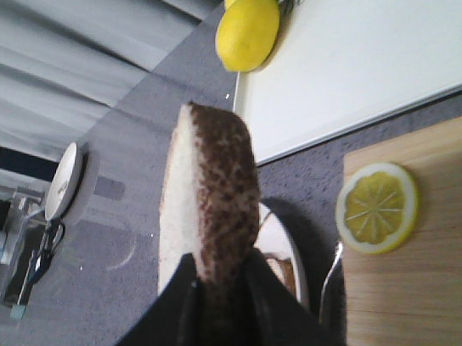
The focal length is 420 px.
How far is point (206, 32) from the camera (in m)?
0.647
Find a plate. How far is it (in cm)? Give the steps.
Pixel: (64, 184)
Endpoints: (50, 220), (78, 149)
Span in the image = √((78 − 50)² + (220 − 149)²) = 76 px
Actual span ≈ 19.1 cm
Distance = focal length × actual span ÷ span in the image = 420 × 19.1 ÷ 76 = 105.6 cm
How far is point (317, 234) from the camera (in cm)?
31.1
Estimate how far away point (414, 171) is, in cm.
24.6
